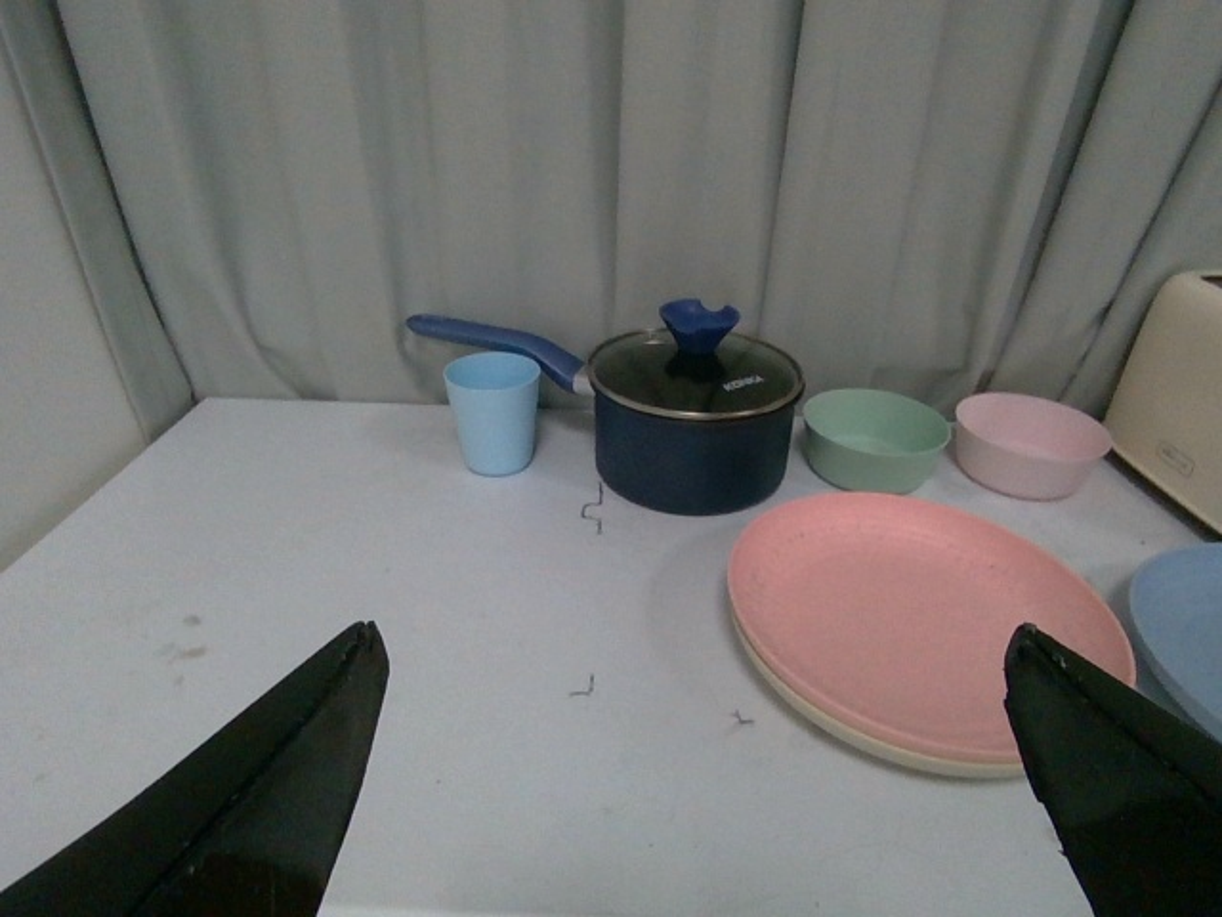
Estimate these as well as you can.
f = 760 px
[request] With axes x forward, y left, z up, give the vector in millimeters that goes from the camera to the toaster.
[reply] (604, -445, 46)
[request] What translation vector, in millimeters, points from the camera to the pale blue cup? Axes: x forward, y left, z up.
[reply] (633, 100, 69)
